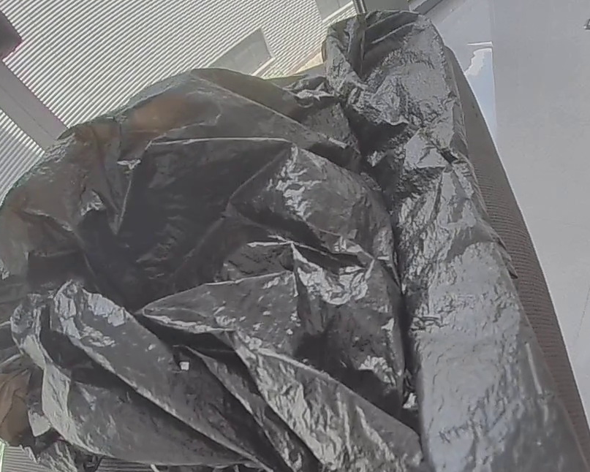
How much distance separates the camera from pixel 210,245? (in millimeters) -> The depth is 136 mm.
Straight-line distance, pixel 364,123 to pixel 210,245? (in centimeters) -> Looks like 10.4 cm.
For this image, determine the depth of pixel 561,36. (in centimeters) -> Pixel 561,36 sits about 109.5 cm away.
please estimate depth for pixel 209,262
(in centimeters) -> Around 13.5 cm.
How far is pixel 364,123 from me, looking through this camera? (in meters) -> 0.194 m, roughly.
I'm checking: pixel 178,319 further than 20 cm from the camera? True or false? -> false
